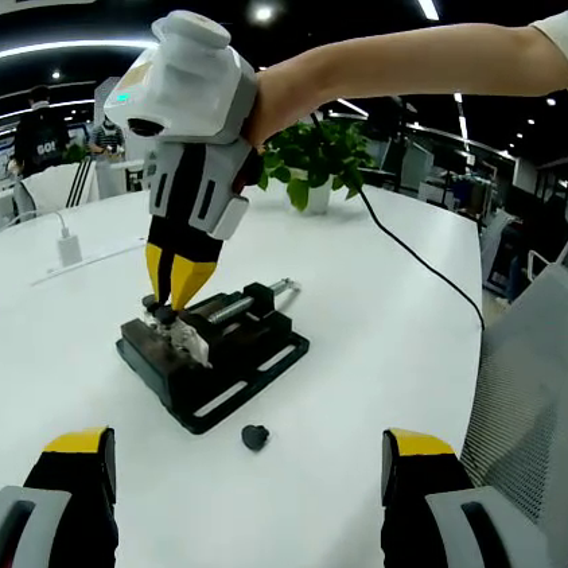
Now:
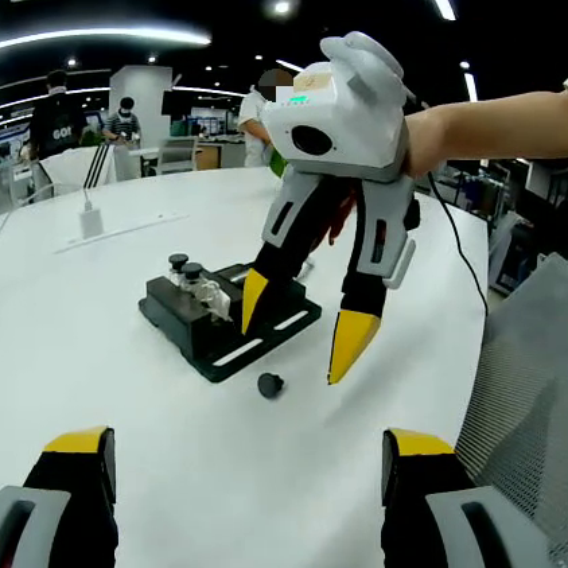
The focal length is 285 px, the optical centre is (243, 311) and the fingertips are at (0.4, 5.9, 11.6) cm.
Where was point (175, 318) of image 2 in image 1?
[151, 368]
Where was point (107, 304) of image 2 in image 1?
[84, 342]
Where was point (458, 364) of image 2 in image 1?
[454, 387]
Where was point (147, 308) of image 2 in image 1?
[124, 351]
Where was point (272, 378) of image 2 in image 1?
[256, 430]
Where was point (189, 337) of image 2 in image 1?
[166, 389]
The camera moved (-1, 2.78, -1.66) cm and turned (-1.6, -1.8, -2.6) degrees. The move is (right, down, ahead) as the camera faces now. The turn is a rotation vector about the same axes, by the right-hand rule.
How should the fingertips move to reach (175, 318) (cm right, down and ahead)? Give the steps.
In image 1: (151, 368)
Lens distortion: too large to triangulate
Depth by eye ≈ 22.2 cm
Right of the camera = (x - centre x) × depth / focal length = (175 - 243) × 22.2 / 285 = -5.3 cm
Down from the camera = (y - centre y) × depth / focal length = (318 - 311) × 22.2 / 285 = 0.5 cm
Offset = (right, down, depth) - fingertips = (-5.3, 0.5, 22.2) - (0.4, 5.9, 11.6) = (-5.7, -5.4, 10.6) cm
Is that point where the fingertips would close? no
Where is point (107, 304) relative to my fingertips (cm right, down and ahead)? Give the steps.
In image 1: (84, 342)
Lens distortion: too large to triangulate
Depth by eye ≈ 29.4 cm
Right of the camera ≈ -15.3 cm
Down from the camera ≈ -0.8 cm
Offset = (right, down, depth) - fingertips = (-15.3, -0.8, 29.4) - (0.4, 5.9, 11.6) = (-15.7, -6.7, 17.8) cm
Is that point where the fingertips would close? no
